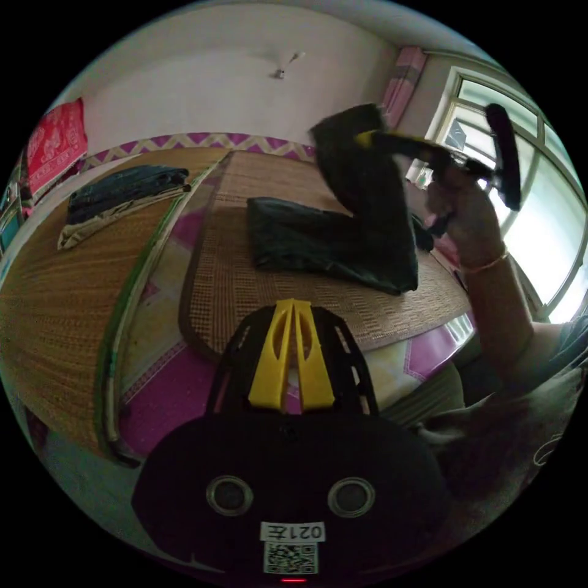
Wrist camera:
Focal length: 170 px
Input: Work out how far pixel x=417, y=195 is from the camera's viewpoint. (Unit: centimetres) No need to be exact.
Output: 131
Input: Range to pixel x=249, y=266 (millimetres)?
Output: 310
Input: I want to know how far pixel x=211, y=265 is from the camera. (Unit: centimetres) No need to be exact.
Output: 29
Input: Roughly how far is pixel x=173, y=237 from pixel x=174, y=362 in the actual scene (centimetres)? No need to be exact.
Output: 29
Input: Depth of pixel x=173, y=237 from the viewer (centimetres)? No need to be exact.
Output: 32
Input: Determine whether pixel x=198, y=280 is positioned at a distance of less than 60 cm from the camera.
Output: yes
